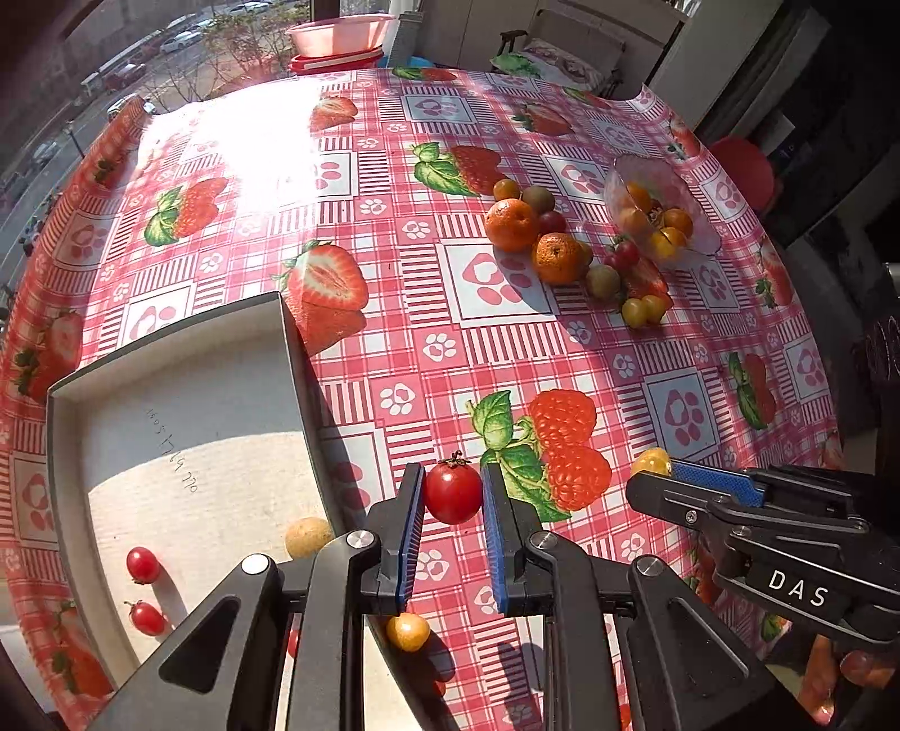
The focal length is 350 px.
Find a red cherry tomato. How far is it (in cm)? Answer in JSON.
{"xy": [453, 493], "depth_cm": 10.5}
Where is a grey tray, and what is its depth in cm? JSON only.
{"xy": [169, 360], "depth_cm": 15.7}
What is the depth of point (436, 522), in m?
0.171
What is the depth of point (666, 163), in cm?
24.7
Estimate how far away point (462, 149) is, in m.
0.265
